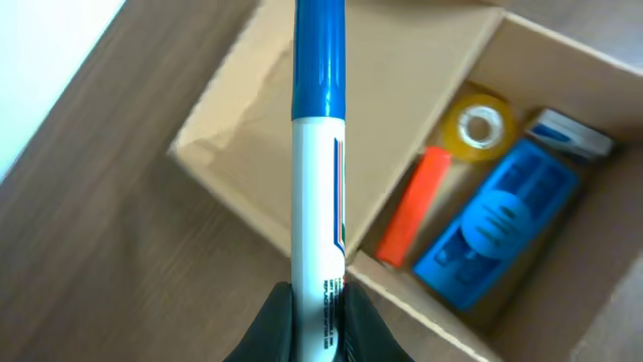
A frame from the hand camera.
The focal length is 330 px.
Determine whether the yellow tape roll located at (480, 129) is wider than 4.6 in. no
